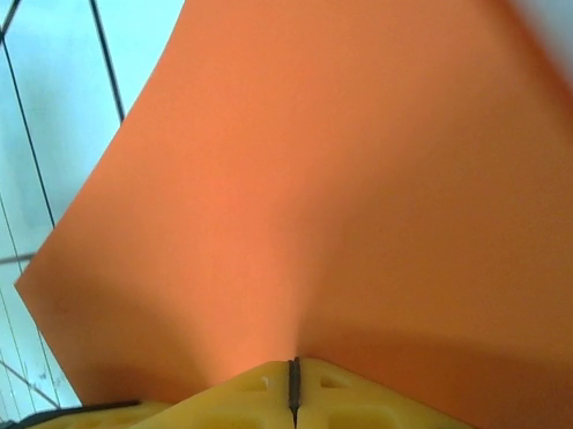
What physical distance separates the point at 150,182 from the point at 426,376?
87mm

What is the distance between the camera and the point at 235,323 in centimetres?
10.8

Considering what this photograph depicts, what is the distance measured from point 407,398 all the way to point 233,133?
0.193ft

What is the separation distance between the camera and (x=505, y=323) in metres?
0.060

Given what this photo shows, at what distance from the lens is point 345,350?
0.271ft

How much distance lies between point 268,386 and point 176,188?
0.057 meters

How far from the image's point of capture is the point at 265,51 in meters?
0.081

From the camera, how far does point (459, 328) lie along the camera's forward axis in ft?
0.213

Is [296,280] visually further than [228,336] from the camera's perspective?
No

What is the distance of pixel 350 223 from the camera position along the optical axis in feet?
0.247

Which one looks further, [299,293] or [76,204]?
[76,204]

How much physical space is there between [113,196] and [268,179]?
74 mm

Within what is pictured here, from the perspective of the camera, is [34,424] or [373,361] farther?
[34,424]

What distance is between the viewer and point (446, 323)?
66 millimetres

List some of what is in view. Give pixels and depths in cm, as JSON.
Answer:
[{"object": "sheet", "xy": [379, 190], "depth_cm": 7.0}]

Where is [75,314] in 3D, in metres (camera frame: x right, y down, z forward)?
(-0.085, 0.040, 0.184)

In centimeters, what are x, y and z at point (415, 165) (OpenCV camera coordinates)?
(1.8, -0.7, 6.5)

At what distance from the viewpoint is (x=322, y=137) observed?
0.076 meters
